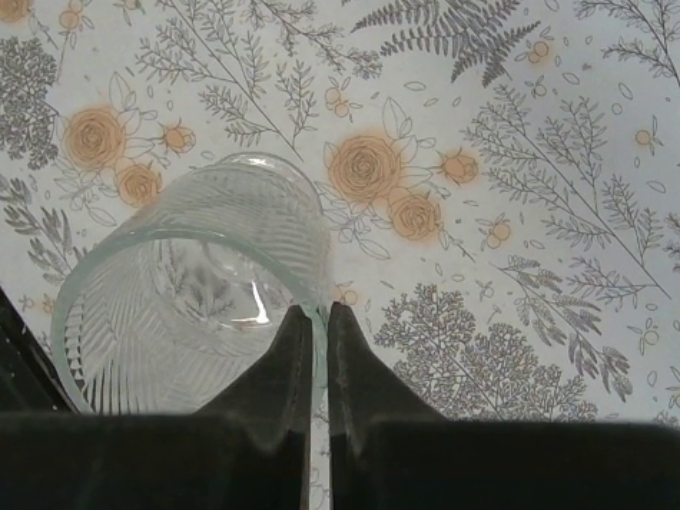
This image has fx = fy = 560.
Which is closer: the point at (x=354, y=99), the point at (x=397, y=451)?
The point at (x=397, y=451)
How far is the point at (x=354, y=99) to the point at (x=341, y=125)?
1.7 cm
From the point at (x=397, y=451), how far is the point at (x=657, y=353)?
35.0 cm
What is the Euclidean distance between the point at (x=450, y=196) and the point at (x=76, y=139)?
23.6 cm
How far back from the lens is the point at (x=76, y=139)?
35.0 cm
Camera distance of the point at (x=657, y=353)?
33.0 cm
